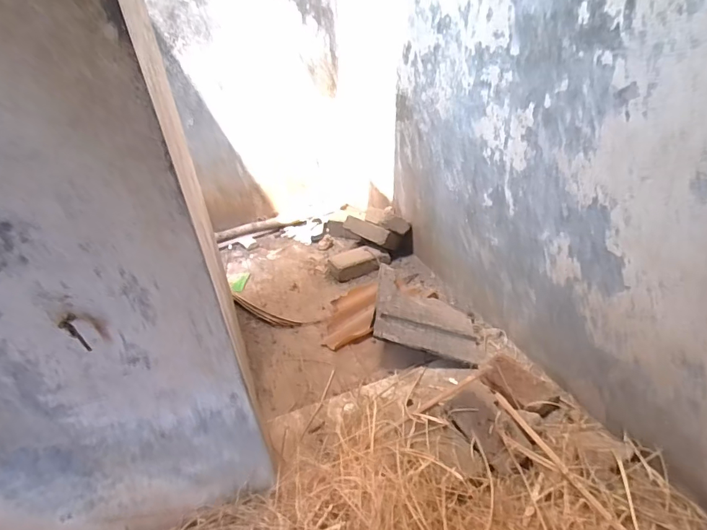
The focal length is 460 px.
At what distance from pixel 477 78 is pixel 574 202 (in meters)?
0.40

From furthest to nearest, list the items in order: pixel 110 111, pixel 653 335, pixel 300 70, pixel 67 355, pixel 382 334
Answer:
1. pixel 300 70
2. pixel 382 334
3. pixel 653 335
4. pixel 67 355
5. pixel 110 111

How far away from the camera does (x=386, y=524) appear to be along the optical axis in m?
0.79

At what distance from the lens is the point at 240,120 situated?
6.139ft

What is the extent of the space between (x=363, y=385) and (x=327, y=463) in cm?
28.2

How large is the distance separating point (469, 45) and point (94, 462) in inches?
45.02

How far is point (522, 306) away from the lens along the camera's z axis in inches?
46.13

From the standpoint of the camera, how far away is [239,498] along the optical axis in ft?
2.86

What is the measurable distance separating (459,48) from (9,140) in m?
0.98

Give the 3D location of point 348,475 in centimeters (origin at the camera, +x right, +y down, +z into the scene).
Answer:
(-1.0, 41.8, 91.2)

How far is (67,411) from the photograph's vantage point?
677 mm

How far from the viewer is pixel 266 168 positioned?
6.517ft

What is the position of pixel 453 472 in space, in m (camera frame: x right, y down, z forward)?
(0.194, 0.401, 0.887)

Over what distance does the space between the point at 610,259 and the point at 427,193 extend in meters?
0.70

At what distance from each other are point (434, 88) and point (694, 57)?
72.8cm

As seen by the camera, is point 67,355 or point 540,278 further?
point 540,278

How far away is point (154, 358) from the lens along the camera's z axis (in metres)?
0.69

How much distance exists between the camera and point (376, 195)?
191.5cm

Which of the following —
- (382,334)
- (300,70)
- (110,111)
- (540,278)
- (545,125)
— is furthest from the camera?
(300,70)

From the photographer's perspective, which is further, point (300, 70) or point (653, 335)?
point (300, 70)

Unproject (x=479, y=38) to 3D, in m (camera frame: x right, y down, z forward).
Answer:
(0.290, -0.521, 1.053)

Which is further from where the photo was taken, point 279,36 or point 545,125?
point 279,36

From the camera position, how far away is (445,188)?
4.471 ft
